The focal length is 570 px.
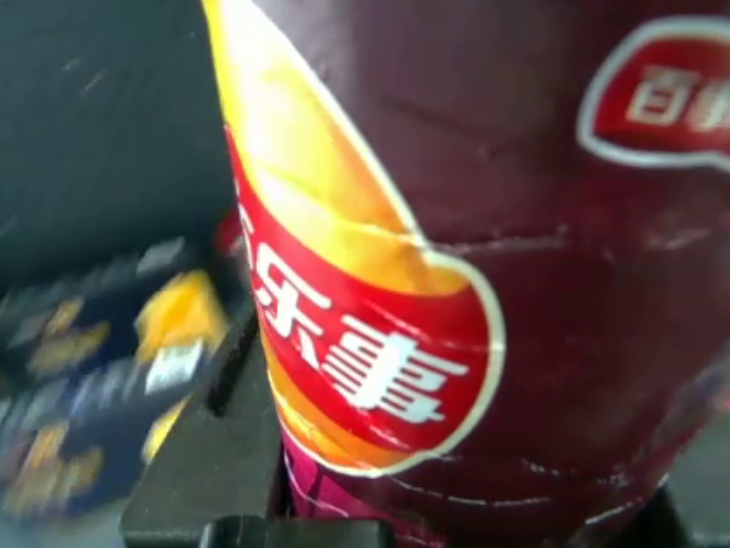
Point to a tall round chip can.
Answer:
[529,219]

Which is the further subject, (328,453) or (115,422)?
(115,422)

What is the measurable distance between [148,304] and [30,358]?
0.330ft

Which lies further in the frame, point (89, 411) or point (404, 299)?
point (89, 411)

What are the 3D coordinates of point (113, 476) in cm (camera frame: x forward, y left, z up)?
(38.8, 17.0, -13.7)

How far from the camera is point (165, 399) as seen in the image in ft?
1.26

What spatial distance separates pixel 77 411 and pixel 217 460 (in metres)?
0.33

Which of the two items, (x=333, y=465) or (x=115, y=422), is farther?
(x=115, y=422)

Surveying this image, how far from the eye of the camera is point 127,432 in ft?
1.23

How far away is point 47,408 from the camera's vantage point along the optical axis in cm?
37.0

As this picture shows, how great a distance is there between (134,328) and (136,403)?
127 mm

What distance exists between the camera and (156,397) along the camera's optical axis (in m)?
0.38

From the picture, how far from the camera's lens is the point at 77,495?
38.8cm

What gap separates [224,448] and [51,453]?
34.6 centimetres

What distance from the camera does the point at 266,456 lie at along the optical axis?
0.265 feet

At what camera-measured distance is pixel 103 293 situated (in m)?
0.51

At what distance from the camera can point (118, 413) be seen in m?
0.37

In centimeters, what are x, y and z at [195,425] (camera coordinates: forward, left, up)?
(8.5, 2.5, -2.3)
